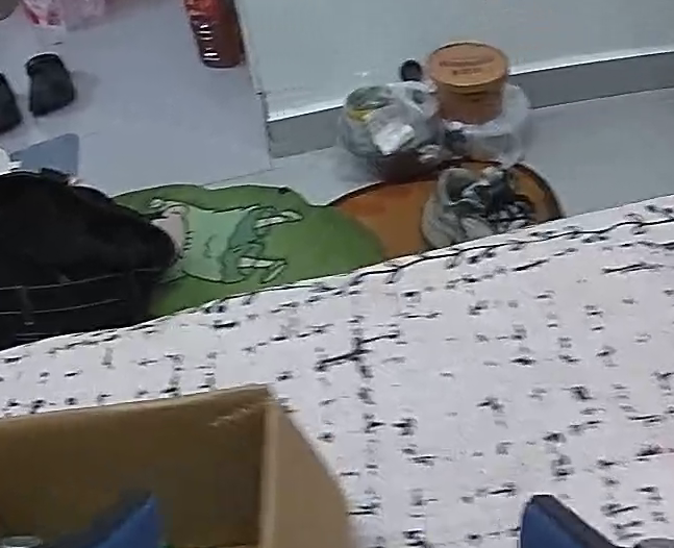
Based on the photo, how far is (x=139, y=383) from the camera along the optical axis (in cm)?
40.6

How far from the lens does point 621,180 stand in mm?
1227

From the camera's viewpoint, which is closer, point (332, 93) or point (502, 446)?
point (502, 446)

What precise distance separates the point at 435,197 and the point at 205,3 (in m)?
0.821

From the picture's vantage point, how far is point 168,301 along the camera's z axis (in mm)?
1168

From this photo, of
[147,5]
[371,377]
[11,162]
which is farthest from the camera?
[147,5]

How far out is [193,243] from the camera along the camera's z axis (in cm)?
126.3

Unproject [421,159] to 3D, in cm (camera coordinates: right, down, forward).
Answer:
(13.5, -18.4, 124.4)

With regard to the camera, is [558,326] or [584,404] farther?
[558,326]

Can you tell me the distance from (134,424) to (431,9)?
1.188 metres

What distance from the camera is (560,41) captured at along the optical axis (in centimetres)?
136.0

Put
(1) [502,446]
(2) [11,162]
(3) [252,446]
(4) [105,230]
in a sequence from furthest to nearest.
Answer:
1. (2) [11,162]
2. (4) [105,230]
3. (1) [502,446]
4. (3) [252,446]

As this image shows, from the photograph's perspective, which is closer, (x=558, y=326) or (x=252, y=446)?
(x=252, y=446)

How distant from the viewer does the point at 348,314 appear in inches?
16.07

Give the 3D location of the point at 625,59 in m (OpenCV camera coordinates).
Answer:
(0.541, -0.409, 1.364)

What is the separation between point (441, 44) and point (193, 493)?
1195mm

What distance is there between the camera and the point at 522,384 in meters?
0.354

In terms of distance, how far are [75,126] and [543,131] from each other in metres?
1.018

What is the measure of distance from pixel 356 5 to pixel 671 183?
0.613 meters

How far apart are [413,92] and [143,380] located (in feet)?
3.111

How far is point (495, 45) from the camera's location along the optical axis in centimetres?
135.8

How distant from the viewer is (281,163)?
1.403 meters

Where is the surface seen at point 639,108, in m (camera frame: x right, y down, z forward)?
(0.567, -0.316, 1.372)
